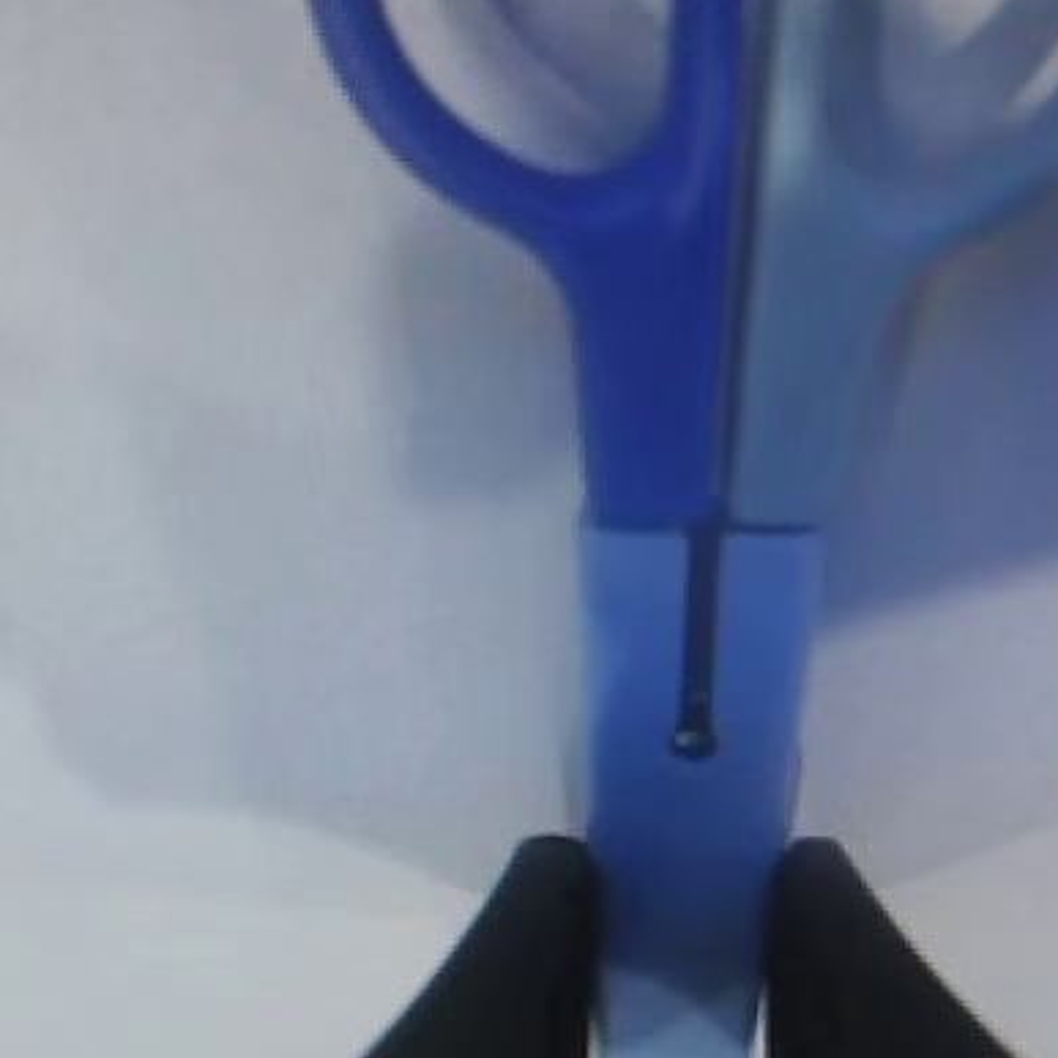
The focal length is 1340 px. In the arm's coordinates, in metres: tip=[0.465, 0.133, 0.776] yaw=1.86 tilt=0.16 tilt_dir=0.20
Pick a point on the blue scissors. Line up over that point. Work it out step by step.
Blue scissors: pixel (698, 520)
Where the gripper would land: (681, 935)
Gap right in the image: about 0.000 m
Gap up in the image: about 0.044 m
Image right, in the arm's axes = (cos(yaw), sin(yaw)) = (cos(1.86), sin(1.86)) = (-0.285, 0.958)
Image up, in the arm's axes = (-sin(yaw), cos(yaw)) = (-0.958, -0.285)
Move = gap right * image right + gap up * image up = 0.000 * (-0.285, 0.958) + 0.044 * (-0.958, -0.285) = (-0.042, -0.013) m
Goal = tip + move = (0.465, 0.133) + (-0.042, -0.013) = (0.423, 0.120) m
Length of the move = sqrt((-0.042)^2 + (-0.013)^2) = 0.044 m
Lined up to begin with (within 0.02 m)? 0.044 >= 0.02, so no
